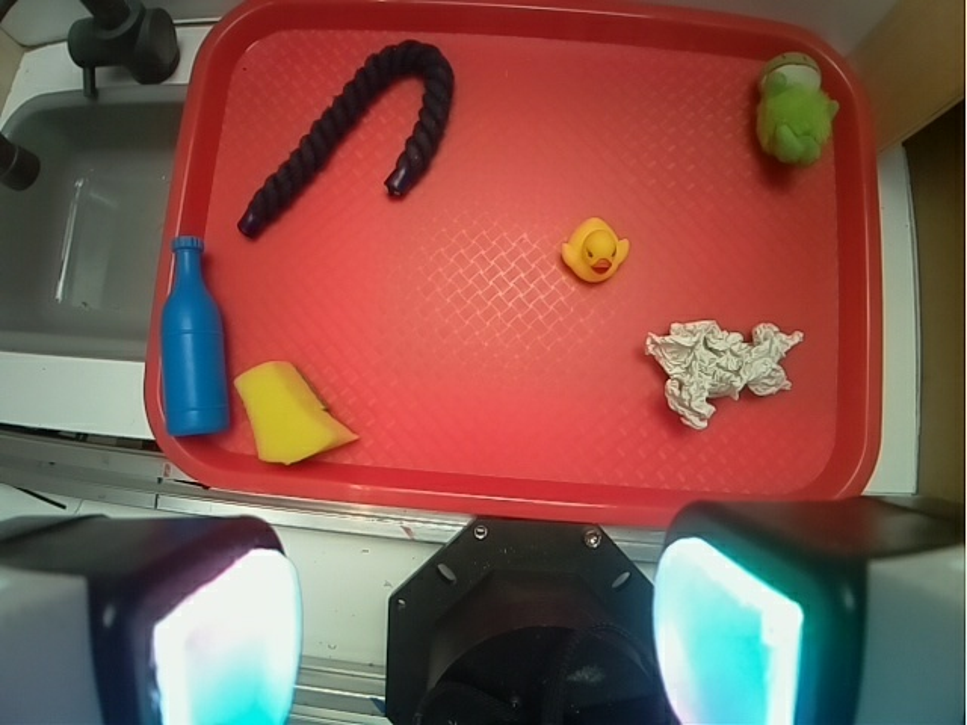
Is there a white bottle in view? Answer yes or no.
No
